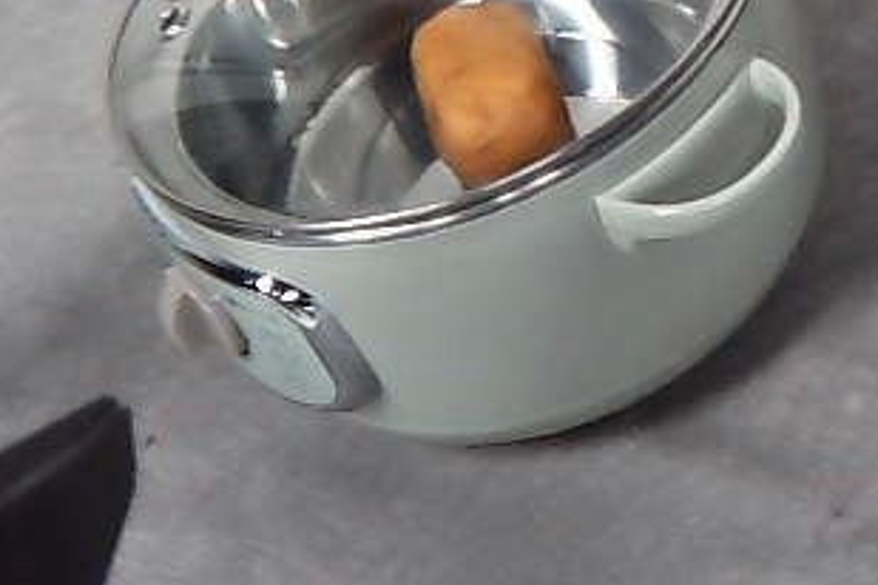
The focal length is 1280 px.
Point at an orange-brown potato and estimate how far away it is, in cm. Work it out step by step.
Pixel: (487, 89)
Endpoints: (427, 113), (546, 60)
Size in the image = √((546 - 427)² + (113 - 60)²) = 130 px
Physical size ≈ 4.8 cm
Depth = focal length × physical size / size in the image = 1280 × 4.8 / 130 = 47.3 cm
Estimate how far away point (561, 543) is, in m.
0.44
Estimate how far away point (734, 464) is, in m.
0.44
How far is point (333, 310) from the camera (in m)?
0.40
